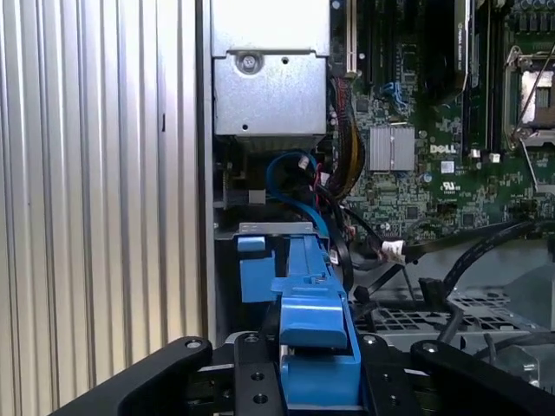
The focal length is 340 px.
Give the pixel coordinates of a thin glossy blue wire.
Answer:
(270, 182)

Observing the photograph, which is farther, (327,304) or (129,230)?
(129,230)

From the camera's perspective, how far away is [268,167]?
261 millimetres

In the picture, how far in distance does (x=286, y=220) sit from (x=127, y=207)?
0.616ft

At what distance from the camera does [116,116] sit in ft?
1.138

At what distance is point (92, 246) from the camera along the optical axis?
13.81 inches

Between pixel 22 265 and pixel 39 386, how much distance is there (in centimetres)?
13.0

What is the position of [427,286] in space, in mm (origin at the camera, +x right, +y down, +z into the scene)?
(76, 38, 173)

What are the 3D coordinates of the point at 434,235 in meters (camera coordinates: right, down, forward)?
(0.157, 0.024, 0.344)

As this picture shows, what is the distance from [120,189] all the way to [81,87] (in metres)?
0.109

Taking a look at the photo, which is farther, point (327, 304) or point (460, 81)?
point (460, 81)

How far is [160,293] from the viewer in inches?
14.09

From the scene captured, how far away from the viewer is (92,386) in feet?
1.186

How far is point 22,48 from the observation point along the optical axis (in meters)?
0.340

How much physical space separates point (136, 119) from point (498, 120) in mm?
359

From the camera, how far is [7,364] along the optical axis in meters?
0.356

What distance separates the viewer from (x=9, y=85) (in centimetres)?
34.1
